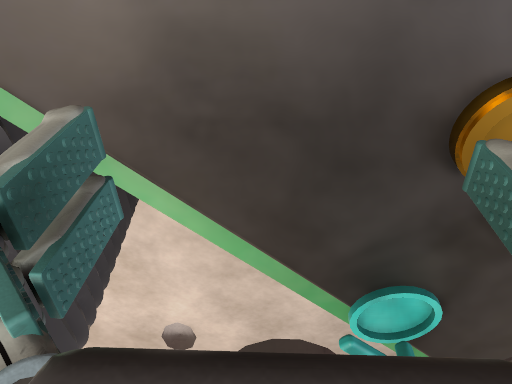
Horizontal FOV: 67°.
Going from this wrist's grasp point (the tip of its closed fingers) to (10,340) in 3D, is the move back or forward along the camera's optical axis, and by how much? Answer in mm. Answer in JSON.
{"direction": "back", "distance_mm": 75}

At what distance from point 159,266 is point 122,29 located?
1.509m

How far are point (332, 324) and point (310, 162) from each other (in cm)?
179.8

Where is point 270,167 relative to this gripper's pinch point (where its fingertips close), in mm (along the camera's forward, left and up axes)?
(72, 2, 4)

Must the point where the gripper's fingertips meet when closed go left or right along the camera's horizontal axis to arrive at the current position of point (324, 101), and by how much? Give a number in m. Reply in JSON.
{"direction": "right", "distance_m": 0.022}

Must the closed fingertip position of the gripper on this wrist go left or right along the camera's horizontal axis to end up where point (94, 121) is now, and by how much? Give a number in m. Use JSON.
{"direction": "left", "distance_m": 0.061}

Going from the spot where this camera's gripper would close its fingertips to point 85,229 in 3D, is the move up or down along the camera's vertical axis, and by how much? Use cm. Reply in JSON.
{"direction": "down", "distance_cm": 2.1}

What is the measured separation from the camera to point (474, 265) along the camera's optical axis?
0.254 m

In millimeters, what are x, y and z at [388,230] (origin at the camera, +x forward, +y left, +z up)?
(234, -79, -23)

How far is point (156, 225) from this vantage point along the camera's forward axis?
4.700 feet

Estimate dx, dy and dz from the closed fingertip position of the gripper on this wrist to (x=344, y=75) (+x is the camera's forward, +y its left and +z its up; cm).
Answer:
(4.0, -3.0, 4.2)

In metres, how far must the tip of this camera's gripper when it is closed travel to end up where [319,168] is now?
0.076

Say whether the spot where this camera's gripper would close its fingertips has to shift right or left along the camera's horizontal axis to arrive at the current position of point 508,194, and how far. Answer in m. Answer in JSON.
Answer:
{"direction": "right", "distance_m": 0.059}

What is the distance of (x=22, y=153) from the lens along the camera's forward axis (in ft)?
0.318

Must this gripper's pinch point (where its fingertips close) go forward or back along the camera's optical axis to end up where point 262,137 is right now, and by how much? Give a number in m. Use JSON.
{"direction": "forward", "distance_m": 0.060}

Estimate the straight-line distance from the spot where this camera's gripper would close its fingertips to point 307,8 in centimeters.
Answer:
6.8

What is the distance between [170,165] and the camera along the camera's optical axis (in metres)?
0.204

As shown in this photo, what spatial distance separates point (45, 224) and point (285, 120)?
0.118 metres

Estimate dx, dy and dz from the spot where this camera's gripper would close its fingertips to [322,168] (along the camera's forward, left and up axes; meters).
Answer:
(0.072, -0.026, 0.003)

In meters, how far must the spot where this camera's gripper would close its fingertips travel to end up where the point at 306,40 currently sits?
0.063
